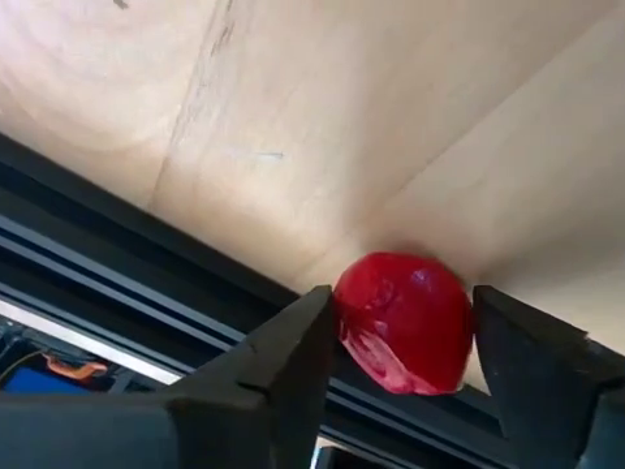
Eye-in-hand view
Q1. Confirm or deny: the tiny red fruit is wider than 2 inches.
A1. No.

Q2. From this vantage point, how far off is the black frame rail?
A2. 4.5 inches.

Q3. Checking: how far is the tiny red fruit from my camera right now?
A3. 3.8 inches.

